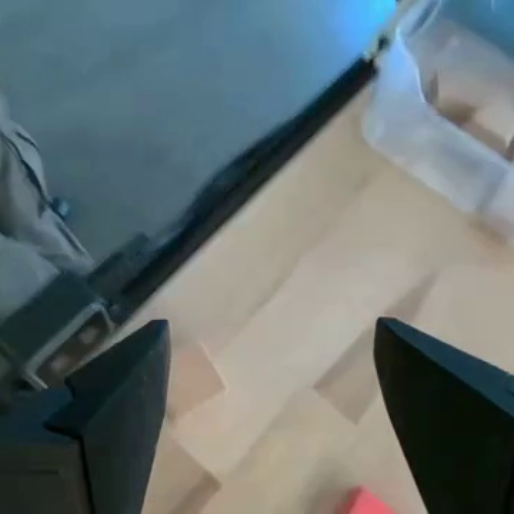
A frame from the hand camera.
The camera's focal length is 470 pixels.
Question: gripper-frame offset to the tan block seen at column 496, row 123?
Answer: 17.1 cm to the right, then 3.0 cm up, then 23.5 cm forward

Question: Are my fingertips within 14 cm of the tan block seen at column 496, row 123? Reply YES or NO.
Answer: NO

